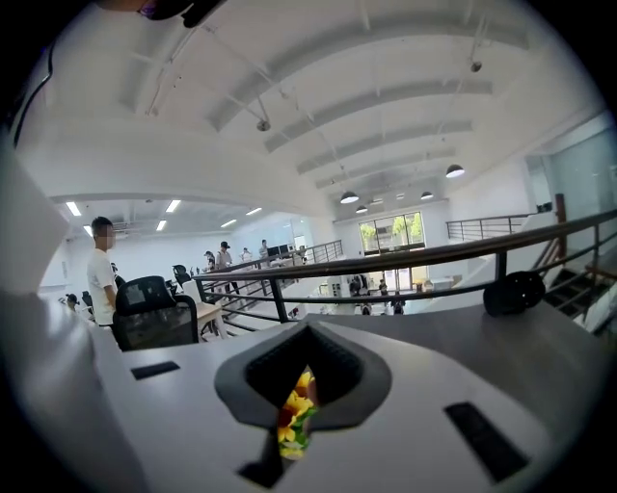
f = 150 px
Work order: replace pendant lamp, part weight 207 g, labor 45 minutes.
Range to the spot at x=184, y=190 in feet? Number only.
5.1
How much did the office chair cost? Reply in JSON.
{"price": null, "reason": "The photo does not show what the chair cost."}
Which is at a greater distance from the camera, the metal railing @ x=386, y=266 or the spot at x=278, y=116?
spot at x=278, y=116
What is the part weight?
The part weight is 207 g.
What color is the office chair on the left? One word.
Black
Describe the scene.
This is a wide, round fisheye view of a bright indoor space with a white, vaulted ceiling and hanging lamps. Several people are on the left, near a mesh-backed office chair, and a dark-topped railing curves across the middle. In the foreground is a grey surface with a dark, pointed shape and a strip of yellow flower pattern.
